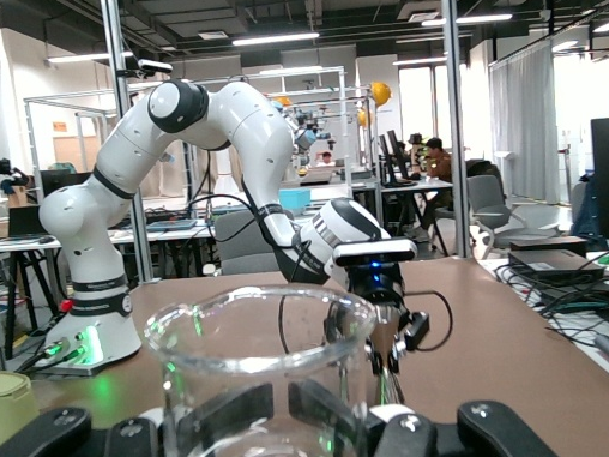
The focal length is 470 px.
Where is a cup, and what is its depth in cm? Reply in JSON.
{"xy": [267, 370], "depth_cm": 9.4}
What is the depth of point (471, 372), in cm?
86.3
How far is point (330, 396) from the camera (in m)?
0.098
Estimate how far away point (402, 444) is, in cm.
10.4
